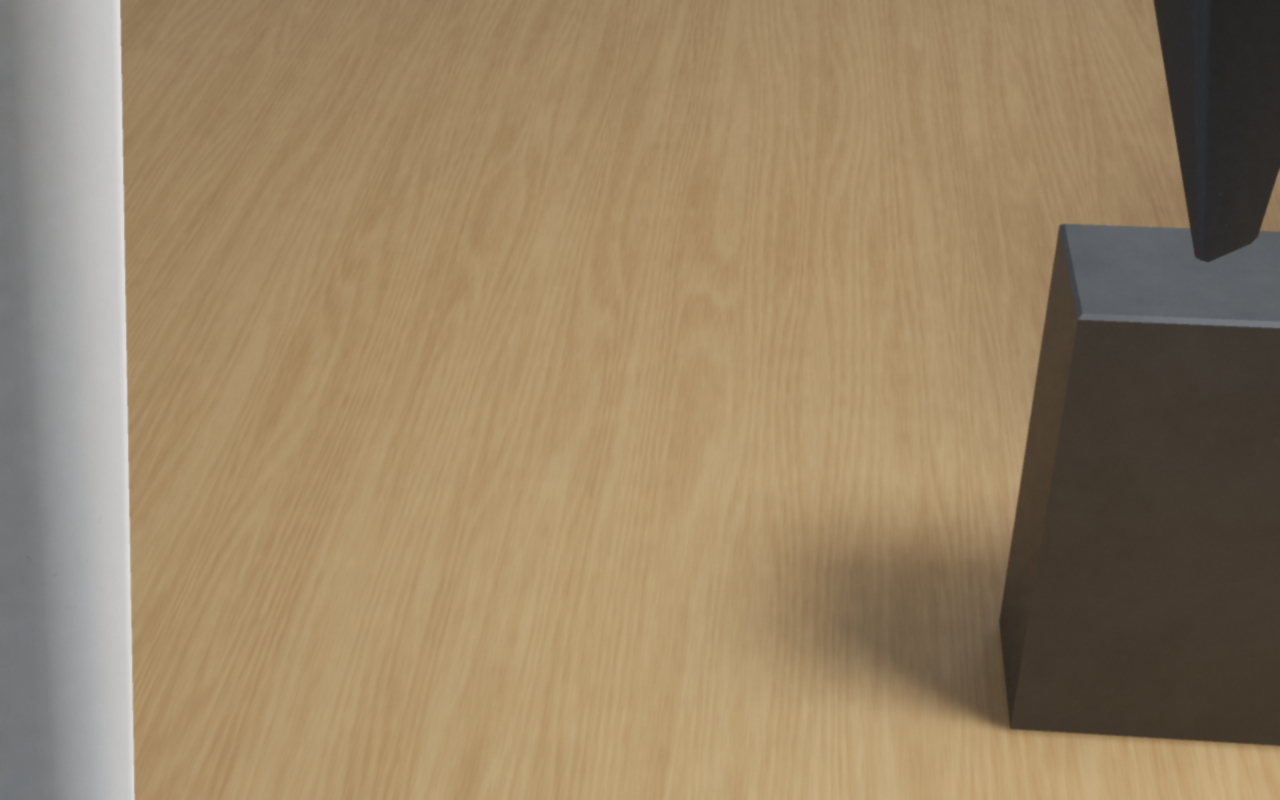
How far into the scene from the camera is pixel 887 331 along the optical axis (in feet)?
7.897

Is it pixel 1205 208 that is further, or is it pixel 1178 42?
pixel 1205 208

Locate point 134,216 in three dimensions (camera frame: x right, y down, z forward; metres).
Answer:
(-0.799, -0.290, 2.698)

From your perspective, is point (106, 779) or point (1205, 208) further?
point (1205, 208)

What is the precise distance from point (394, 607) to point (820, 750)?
521 millimetres

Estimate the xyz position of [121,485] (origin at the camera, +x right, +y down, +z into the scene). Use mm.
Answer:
(-83, 14, 274)

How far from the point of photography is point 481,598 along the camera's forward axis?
1.974 metres

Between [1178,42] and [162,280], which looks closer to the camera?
[1178,42]

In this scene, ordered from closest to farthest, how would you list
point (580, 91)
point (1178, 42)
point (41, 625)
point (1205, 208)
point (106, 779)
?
1. point (41, 625)
2. point (106, 779)
3. point (1178, 42)
4. point (1205, 208)
5. point (580, 91)

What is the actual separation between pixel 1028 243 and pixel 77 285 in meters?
2.456

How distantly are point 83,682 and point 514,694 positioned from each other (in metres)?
1.591

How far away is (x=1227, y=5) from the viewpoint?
12.69 inches

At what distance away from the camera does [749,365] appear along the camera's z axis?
2344 millimetres

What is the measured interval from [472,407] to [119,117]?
203.4cm

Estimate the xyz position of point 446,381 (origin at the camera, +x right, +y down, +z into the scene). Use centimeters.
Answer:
(-26.3, -2.5, 232.3)

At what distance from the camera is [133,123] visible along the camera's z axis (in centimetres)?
295.8

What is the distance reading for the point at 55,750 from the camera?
28.6cm

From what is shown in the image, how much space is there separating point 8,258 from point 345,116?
2811 mm

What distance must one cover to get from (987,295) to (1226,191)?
2.163m

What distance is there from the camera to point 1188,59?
331mm

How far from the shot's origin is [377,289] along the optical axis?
2.514 meters

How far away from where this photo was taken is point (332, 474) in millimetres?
2163

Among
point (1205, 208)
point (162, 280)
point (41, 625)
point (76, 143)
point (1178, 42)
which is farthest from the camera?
point (162, 280)
